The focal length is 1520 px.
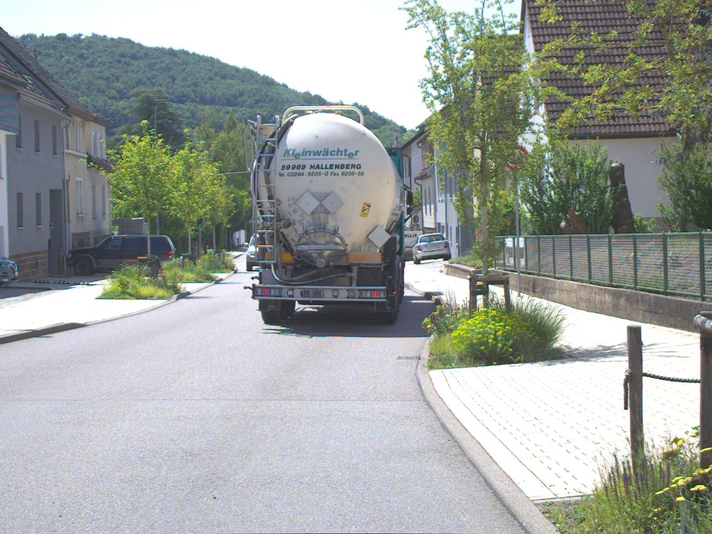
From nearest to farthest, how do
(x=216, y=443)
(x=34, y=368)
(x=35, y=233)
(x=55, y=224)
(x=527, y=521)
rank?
(x=527, y=521)
(x=216, y=443)
(x=34, y=368)
(x=35, y=233)
(x=55, y=224)

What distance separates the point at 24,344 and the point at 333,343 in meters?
4.74

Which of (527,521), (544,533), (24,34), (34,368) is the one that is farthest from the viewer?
(24,34)

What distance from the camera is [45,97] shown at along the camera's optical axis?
56.5 metres

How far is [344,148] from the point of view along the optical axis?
84.3 ft

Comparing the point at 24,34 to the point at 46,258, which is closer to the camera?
the point at 46,258

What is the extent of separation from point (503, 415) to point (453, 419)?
0.45 m

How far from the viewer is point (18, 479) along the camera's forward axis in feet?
33.0

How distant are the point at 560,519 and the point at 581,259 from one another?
22518 mm

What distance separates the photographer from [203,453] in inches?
450

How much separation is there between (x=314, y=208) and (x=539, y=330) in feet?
24.6

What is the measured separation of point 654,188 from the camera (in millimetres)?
46340

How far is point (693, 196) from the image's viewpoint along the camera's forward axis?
4091cm

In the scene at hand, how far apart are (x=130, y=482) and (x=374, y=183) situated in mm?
16071

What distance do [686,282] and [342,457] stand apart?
1166 centimetres

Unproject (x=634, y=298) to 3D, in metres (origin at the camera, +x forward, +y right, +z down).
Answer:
(24.87, 4.53, 0.51)

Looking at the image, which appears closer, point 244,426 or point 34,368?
point 244,426

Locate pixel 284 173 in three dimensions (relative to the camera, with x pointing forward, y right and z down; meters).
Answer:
(25.87, -1.22, -1.58)

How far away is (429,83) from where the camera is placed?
19552 millimetres

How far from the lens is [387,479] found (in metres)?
10.2

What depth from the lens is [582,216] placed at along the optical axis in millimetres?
39832

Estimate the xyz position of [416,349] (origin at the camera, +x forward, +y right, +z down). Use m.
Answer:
(22.13, 0.87, 1.20)

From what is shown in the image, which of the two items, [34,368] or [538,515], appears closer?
[538,515]
